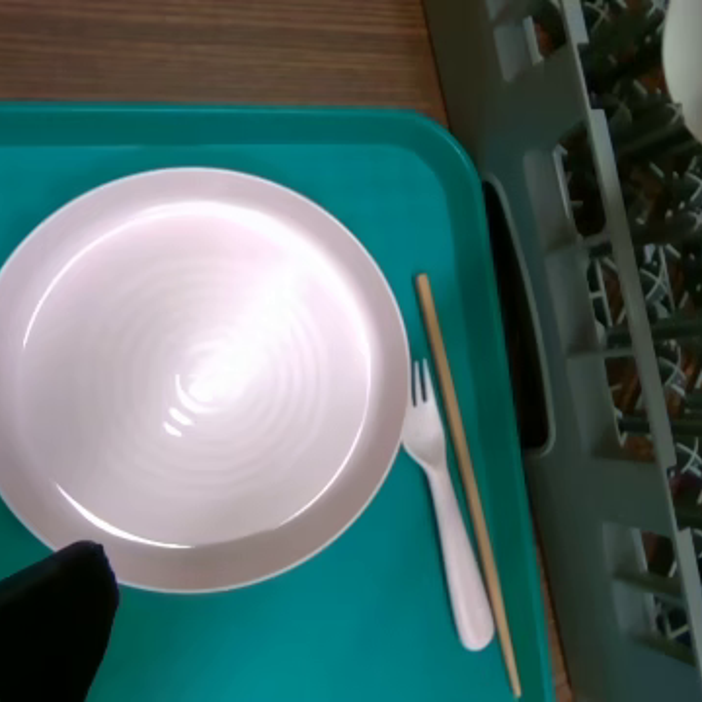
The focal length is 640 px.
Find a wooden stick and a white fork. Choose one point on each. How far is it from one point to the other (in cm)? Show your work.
Wooden stick: pixel (422, 279), depth ≈ 33.9 cm
White fork: pixel (422, 428), depth ≈ 33.0 cm
Gap across the image ≈ 7.8 cm
Depth gap = 33.9 − 33.0 = 0.9 cm
Distance = √(gap across the image² + depth gap²) = √(7.8² + 0.9²) = 7.9 cm
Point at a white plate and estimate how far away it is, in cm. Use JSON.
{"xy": [192, 361], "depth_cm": 29.0}
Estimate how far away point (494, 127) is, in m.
0.327
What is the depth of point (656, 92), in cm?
39.7
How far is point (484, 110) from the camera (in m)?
0.330
